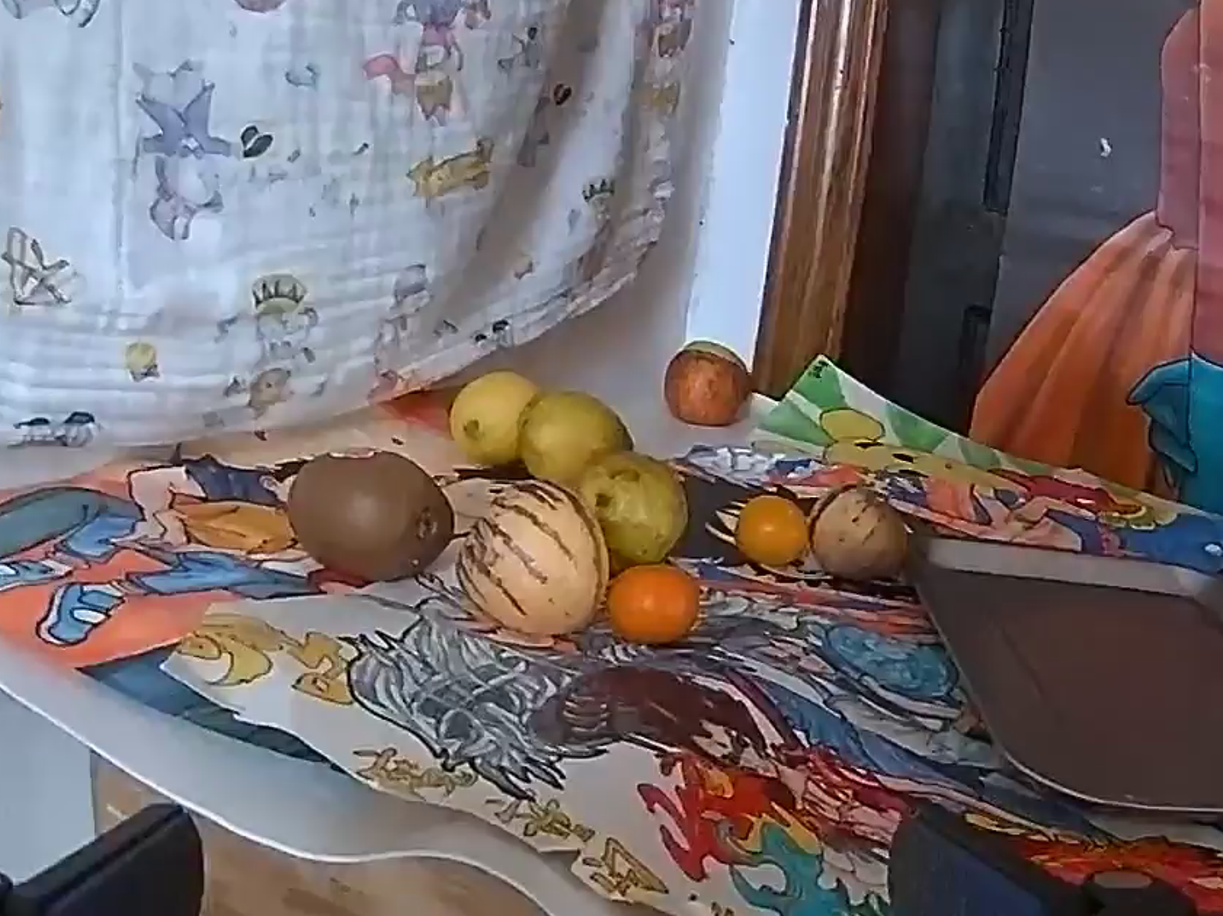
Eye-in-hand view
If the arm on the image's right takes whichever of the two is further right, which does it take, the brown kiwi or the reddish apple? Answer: the reddish apple
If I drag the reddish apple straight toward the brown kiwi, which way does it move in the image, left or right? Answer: left
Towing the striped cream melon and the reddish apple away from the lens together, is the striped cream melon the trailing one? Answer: yes
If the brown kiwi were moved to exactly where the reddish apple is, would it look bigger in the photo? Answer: no
